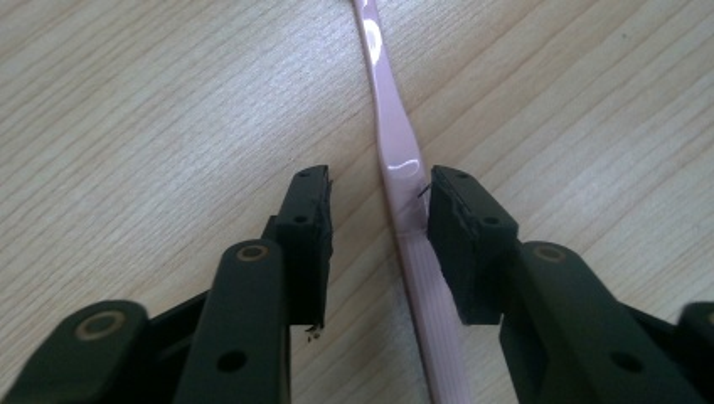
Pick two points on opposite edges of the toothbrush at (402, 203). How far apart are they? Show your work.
True size ≈ 1.2 cm
Endpoints: (388, 206), (423, 199)
Apparent size = √((423 - 388)² + (206 - 199)²) = 36 px
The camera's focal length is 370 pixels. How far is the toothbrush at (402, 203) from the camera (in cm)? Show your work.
Distance from the camera = focal length × true size / apparent size = 370 × 1.2 / 36 = 12.3 cm
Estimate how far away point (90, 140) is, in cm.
10.9
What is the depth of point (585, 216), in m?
0.127
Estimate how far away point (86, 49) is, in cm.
10.5
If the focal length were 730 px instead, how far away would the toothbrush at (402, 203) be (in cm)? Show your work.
Distance from the camera = focal length × true size / apparent size = 730 × 1.2 / 36 = 24.3 cm
